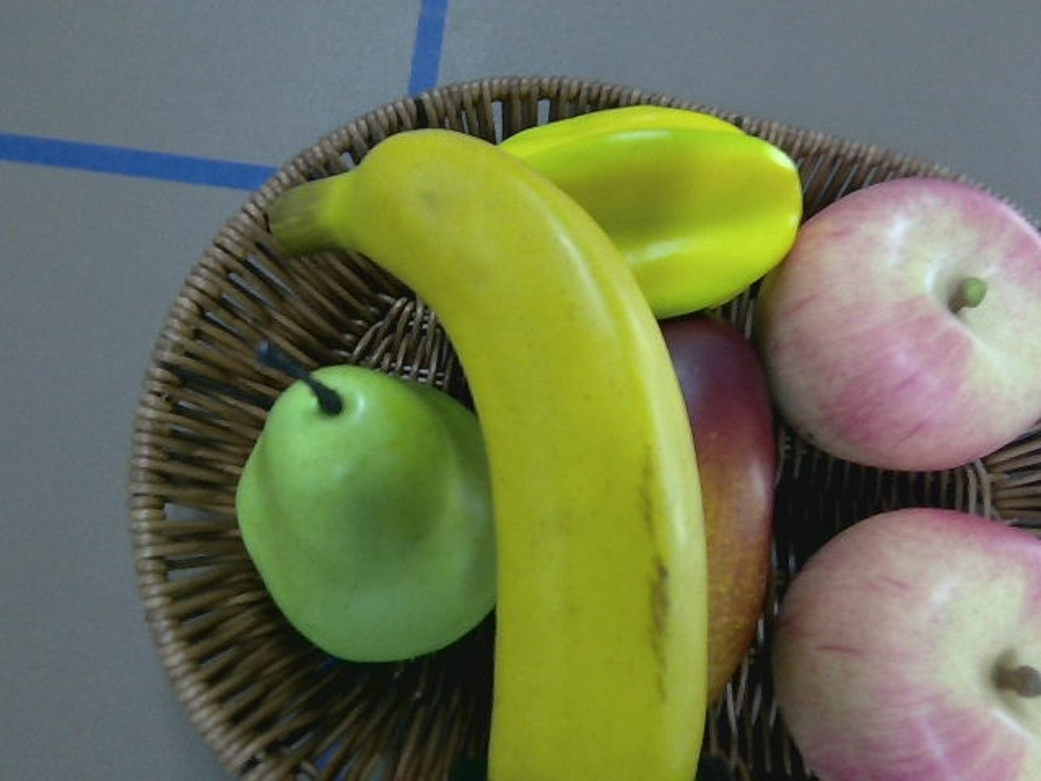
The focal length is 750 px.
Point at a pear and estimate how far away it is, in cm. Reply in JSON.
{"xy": [363, 497], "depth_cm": 15.9}
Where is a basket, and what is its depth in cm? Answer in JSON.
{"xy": [283, 711], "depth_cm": 19.5}
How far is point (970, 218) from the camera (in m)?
0.20
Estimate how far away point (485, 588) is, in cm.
17.5
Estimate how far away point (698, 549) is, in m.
0.13
